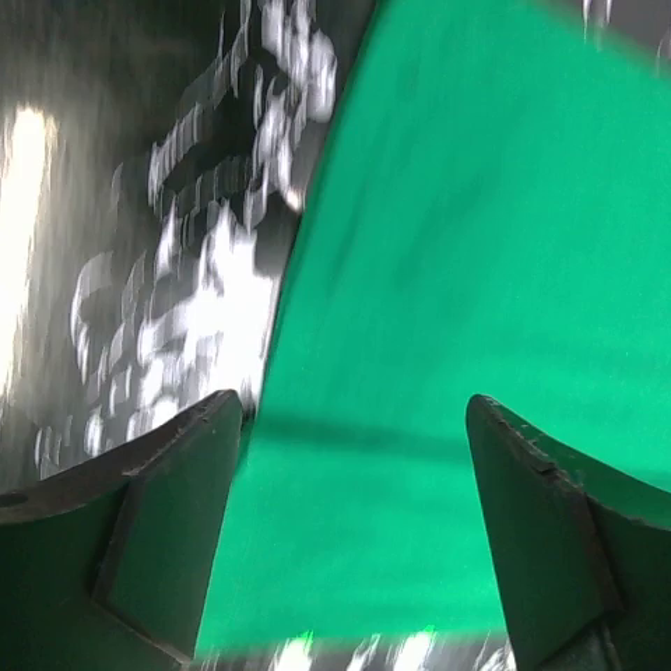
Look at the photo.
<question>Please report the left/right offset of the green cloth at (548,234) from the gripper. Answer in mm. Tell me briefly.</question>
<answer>It's 83 millimetres right.</answer>
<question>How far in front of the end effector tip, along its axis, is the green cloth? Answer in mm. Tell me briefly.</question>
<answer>107 millimetres.</answer>
